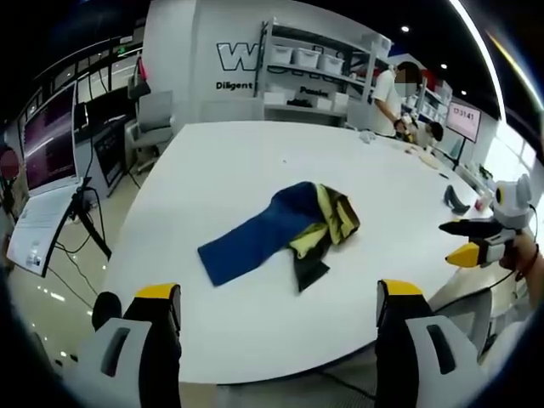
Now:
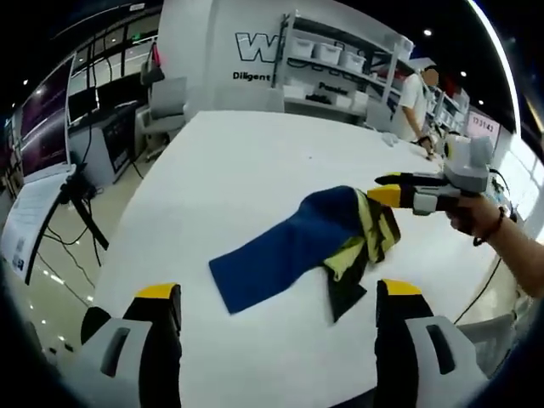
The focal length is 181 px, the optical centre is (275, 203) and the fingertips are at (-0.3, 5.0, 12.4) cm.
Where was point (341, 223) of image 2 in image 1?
[304, 213]
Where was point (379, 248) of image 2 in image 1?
[340, 232]
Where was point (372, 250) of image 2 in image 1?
[334, 234]
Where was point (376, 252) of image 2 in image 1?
[337, 235]
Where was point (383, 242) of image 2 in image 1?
[342, 226]
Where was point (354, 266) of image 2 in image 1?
[317, 247]
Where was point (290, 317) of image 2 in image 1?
[262, 288]
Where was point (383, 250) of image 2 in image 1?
[344, 234]
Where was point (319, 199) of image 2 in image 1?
[285, 194]
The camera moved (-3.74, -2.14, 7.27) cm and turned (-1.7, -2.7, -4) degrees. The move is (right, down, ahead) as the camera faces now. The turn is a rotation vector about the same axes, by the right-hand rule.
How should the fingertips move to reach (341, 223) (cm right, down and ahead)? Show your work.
Match in image 1: (304, 213)
Lens distortion: too large to triangulate
Depth ≈ 30.6 cm
Right of the camera ≈ 11.7 cm
Down from the camera ≈ 3.5 cm
From the fingertips = (right, down, depth) − fingertips = (11.7, 3.5, 30.6) − (-0.3, 5.0, 12.4) = (12.0, -1.5, 18.2) cm
Is that point where the fingertips would close? no
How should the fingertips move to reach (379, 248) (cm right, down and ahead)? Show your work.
Match in image 1: (340, 232)
Lens distortion: too large to triangulate
Depth ≈ 27.3 cm
Right of the camera ≈ 18.2 cm
Down from the camera ≈ 7.9 cm
From the fingertips = (right, down, depth) − fingertips = (18.2, 7.9, 27.3) − (-0.3, 5.0, 12.4) = (18.5, 2.9, 14.9) cm
Is that point where the fingertips would close? no
